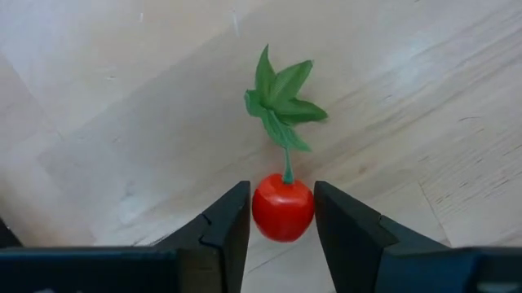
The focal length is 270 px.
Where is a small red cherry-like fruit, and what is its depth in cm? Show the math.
Pixel: (281, 200)
Endpoints: (272, 238), (290, 184)
Span in the image = √((290 - 272)² + (238 - 184)²) = 57 px
True span ≈ 2.1 cm
Depth = focal length · true span / span in the image = 270 · 2.1 / 57 = 9.9 cm
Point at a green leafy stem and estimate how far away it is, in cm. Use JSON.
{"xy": [274, 105], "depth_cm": 10.0}
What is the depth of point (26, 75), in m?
0.108
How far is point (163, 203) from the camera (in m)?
0.117
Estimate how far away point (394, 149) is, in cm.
10.9
